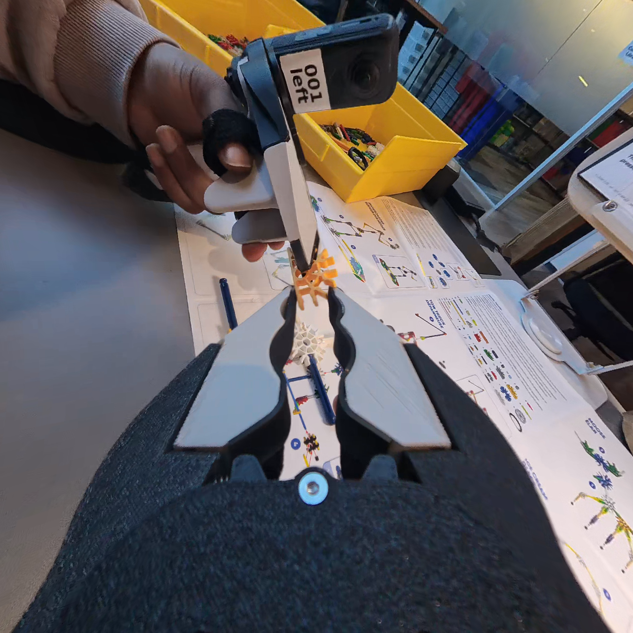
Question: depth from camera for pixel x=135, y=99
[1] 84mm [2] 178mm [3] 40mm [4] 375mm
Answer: [2] 178mm

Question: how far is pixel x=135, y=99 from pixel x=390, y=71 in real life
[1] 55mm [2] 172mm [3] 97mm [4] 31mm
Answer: [2] 172mm

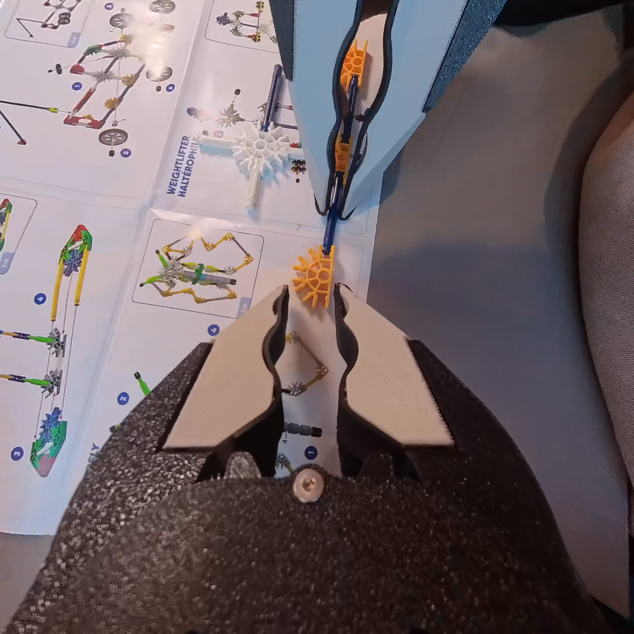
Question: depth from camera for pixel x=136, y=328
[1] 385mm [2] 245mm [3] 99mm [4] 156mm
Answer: [4] 156mm

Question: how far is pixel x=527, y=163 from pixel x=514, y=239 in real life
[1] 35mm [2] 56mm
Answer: [2] 56mm

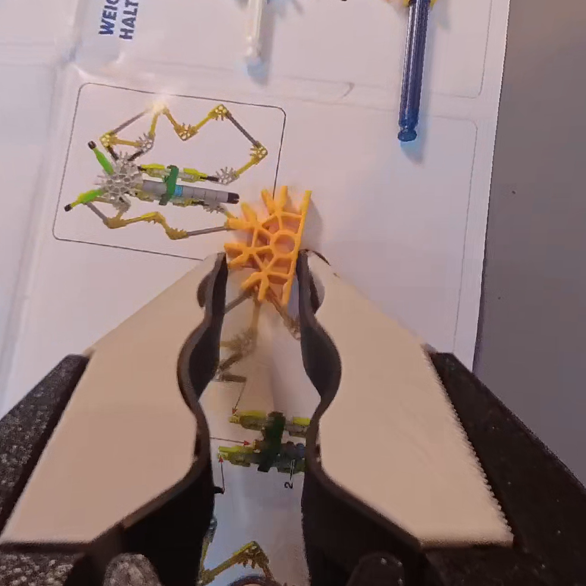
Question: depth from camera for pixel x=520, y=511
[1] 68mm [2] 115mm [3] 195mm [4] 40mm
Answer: [1] 68mm

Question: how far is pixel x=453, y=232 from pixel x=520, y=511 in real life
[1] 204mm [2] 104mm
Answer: [2] 104mm

